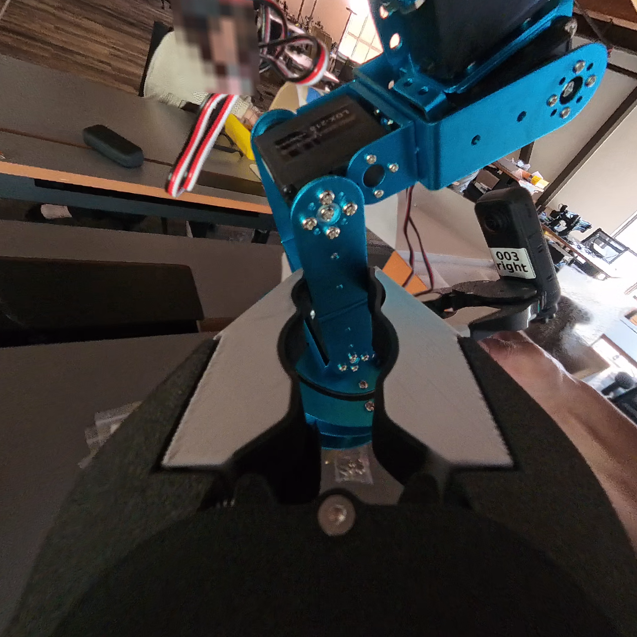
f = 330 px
Q1. Of the spot at (434,286) and the spot at (233,440), which is a longer way from the camera?
A1. The spot at (434,286).

Q2. How far is the spot at (615,381) from the spot at (77,126)?
A2. 293.5 cm.

Q3. Which sits further from the lens, the spot at (472,272) or the spot at (519,313)?
A3. The spot at (472,272).

Q4. How far is the spot at (434,286) to the spot at (519,313)?
A4. 31.9 cm.

Q5. Can you estimate how far the spot at (233,440) is from the spot at (354,101)?
A5. 11.1 cm.

Q6. is the spot at (354,101) closer than 20 cm to the camera
Yes or no?
A6. Yes.

Q7. How much distance separates the camera from the spot at (77,126)?
A7. 106.2 cm.

Q8. Depth of the spot at (615,381) from the viewer?
A8. 194.1 cm.

